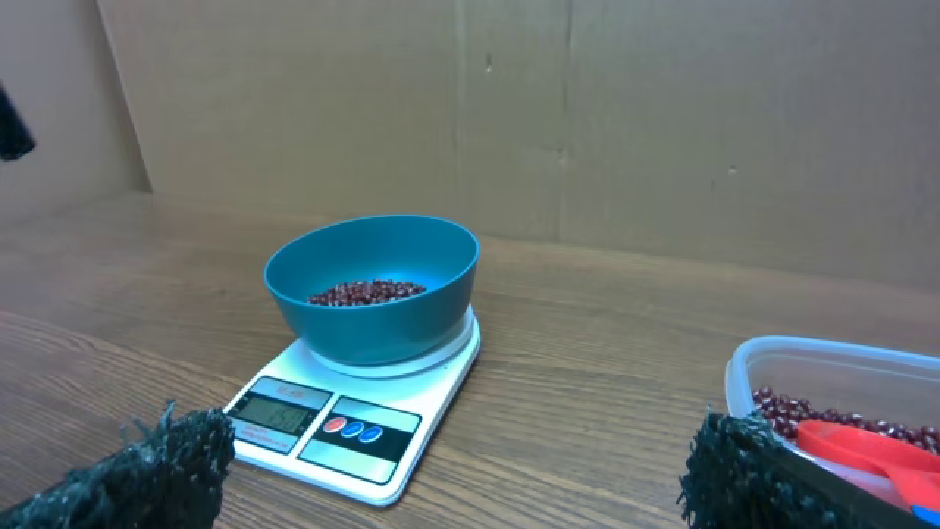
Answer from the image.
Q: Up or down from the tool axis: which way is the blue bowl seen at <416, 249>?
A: down
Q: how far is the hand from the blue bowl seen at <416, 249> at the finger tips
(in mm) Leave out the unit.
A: 364
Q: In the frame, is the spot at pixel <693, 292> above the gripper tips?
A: yes
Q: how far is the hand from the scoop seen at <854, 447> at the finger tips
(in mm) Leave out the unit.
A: 247
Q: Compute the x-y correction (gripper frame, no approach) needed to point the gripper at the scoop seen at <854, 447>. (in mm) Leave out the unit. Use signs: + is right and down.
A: (193, 111)
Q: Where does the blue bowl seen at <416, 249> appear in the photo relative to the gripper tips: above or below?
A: above
